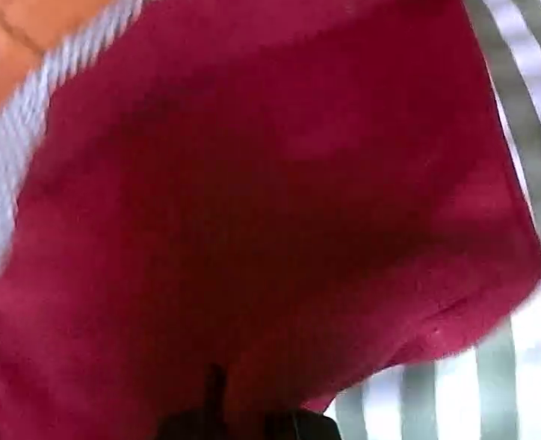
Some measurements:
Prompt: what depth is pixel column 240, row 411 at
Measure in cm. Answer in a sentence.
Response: The camera is separated from pixel column 240, row 411 by 9.9 centimetres.

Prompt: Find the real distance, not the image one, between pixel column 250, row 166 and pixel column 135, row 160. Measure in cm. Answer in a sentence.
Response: The direct distance between pixel column 250, row 166 and pixel column 135, row 160 works out to 10.5 centimetres.

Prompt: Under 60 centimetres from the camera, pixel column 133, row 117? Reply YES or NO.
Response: YES

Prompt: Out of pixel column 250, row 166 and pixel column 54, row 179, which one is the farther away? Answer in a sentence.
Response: When pixel column 250, row 166 and pixel column 54, row 179 are compared by camera distance, the farther is pixel column 54, row 179.

